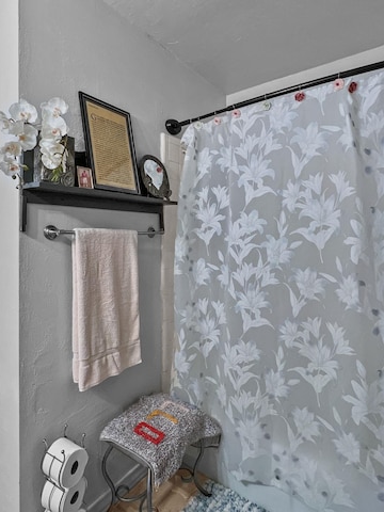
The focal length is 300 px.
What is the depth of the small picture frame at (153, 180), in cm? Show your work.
Edge pixels: (148, 154), (160, 199)
Actual size ~ 23.5 cm
Apparent size = sqrt((160 - 148)**2 + (199 - 154)**2) = 47 px
Distance = focal length * actual size / apparent size = 300 * 23.5 / 47 = 150.0 cm
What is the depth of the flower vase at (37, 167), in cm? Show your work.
Edge pixels: (22, 161), (75, 161)
Actual size ~ 19.2 cm
Apparent size = 75 - 22 = 53 px
Distance = focal length * actual size / apparent size = 300 * 19.2 / 53 = 108.7 cm
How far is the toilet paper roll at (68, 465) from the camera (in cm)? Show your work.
Edge pixels: (76, 443), (53, 482)
Actual size ~ 17.1 cm
Apparent size = sqrt((76 - 53)**2 + (482 - 443)**2) = 45 px
Distance = focal length * actual size / apparent size = 300 * 17.1 / 45 = 114.0 cm
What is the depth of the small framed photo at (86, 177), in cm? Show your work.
Edge pixels: (83, 166), (86, 188)
Actual size ~ 9.1 cm
Apparent size = sqrt((86 - 83)**2 + (188 - 166)**2) = 22 px
Distance = focal length * actual size / apparent size = 300 * 9.1 / 22 = 124.1 cm
